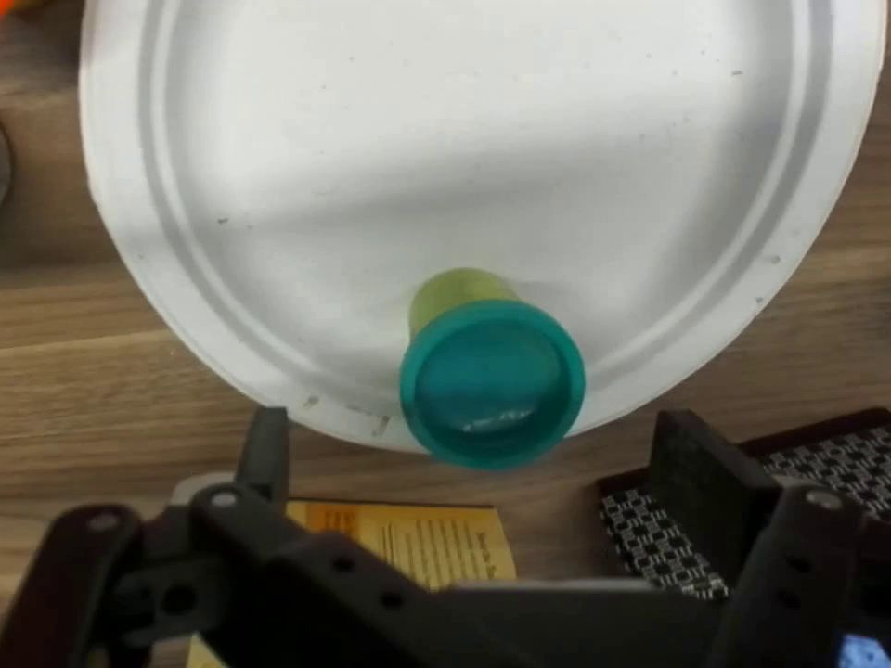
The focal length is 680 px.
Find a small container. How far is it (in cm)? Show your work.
Pixel: (491, 378)
Edges: (404, 357), (584, 385)
Size in the image = √((584 - 404)² + (385 - 357)²) = 182 px
Actual size ≈ 4.9 cm
Distance = focal length × actual size / size in the image = 680 × 4.9 / 182 = 18.3 cm
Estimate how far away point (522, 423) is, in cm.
19.4
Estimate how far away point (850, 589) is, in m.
0.089
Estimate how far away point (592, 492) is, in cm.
27.3
